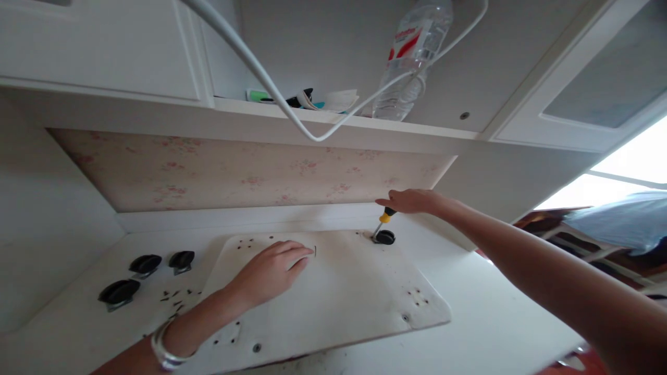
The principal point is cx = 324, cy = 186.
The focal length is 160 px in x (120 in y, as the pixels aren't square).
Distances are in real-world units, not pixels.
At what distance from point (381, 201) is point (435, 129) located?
22.3cm

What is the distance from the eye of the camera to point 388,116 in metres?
0.296

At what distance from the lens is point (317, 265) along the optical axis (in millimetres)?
399

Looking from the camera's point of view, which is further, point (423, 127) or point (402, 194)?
point (402, 194)

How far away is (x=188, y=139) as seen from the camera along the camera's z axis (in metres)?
0.424

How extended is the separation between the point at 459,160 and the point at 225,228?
0.966 m

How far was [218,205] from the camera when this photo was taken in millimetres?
604

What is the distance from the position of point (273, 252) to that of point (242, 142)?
1.308ft

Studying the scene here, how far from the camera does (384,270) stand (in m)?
0.405

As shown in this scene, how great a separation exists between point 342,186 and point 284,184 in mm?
232

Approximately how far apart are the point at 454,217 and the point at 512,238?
0.198 feet

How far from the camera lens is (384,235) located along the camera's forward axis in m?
0.462

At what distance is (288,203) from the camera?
2.145 ft

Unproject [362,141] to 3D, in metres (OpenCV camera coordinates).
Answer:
(0.125, -0.198, 0.536)

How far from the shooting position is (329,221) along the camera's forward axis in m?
0.643

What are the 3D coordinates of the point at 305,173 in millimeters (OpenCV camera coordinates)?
(-70, -60, 571)

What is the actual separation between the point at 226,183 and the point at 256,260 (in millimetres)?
393

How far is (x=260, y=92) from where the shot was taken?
298 millimetres

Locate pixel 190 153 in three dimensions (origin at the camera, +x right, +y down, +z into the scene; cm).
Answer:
(-37.7, -12.1, 45.0)
